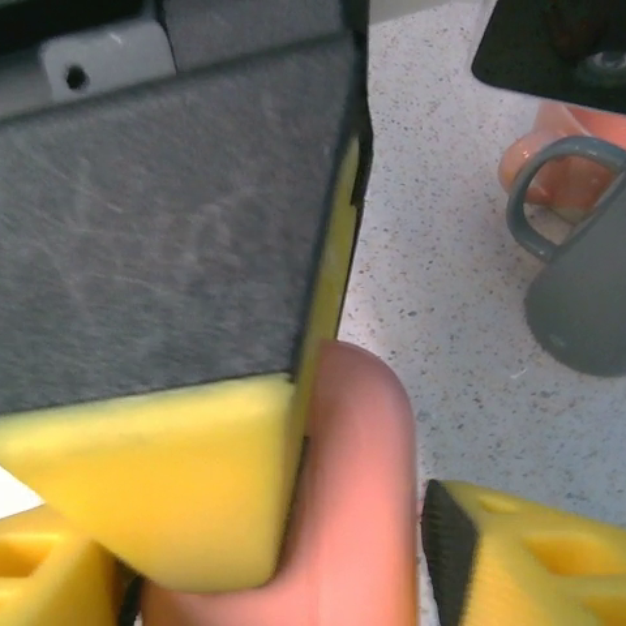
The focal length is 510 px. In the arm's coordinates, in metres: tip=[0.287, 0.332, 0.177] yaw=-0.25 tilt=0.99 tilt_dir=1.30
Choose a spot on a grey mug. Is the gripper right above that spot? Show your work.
Grey mug: at (621, 261)
Going straight down, the gripper lands at: (284, 507)
Offset right in the image ≈ 0.155 m
Offset up in the image ≈ 0.118 m
Image right, in the arm's axes = (cos(yaw), sin(yaw)) = (cos(-0.25), sin(-0.25)) = (0.969, -0.247)
Image up, in the arm's axes = (-sin(yaw), cos(yaw)) = (0.247, 0.969)
Move = offset right × image right + offset up × image up = 0.155 × (0.969, -0.247) + 0.118 × (0.247, 0.969) = (0.179, 0.076) m
New position = tip + move = (0.287, 0.332) + (0.179, 0.076) = (0.466, 0.408) m
Length of the move = √(0.179² + 0.076²) = 0.194 m
Lined up (within 0.02 m)? 0.194 ≥ 0.02, so no
